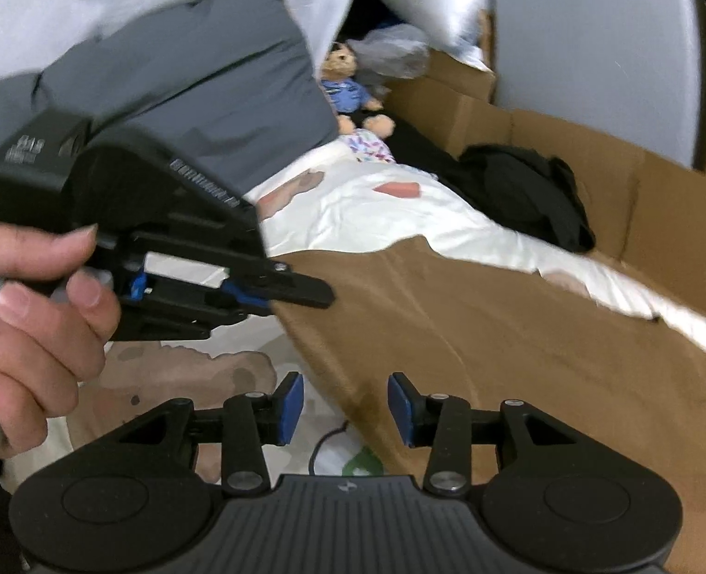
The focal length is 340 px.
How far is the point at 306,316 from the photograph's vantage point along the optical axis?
7.15 inches

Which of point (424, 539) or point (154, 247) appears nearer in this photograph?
point (424, 539)

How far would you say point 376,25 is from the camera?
76.7 centimetres

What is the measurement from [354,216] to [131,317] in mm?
398

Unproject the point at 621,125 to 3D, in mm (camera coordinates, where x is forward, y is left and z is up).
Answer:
(429, -489, 300)

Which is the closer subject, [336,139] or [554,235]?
[554,235]

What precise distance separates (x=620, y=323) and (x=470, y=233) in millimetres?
275

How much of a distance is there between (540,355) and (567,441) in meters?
0.277

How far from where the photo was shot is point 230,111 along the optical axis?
0.501 m

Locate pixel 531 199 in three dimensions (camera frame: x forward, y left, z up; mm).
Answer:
(493, -290, 143)

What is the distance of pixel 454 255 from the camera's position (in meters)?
0.478

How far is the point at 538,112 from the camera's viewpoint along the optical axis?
556 mm

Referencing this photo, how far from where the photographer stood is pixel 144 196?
11.0 centimetres

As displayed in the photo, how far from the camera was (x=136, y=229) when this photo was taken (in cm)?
12.3

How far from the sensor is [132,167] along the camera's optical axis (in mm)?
99

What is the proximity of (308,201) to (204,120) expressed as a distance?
0.229 metres

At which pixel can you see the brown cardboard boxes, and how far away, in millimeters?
(630,180), 433 millimeters

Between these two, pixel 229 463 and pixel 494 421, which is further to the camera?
pixel 494 421
